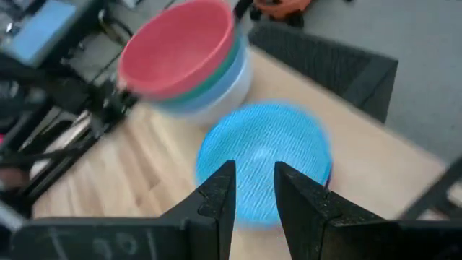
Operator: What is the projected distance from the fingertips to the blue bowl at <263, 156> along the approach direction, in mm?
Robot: 103 millimeters
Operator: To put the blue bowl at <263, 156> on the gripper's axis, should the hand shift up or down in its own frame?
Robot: down
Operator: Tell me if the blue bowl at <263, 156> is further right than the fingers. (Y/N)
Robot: Y
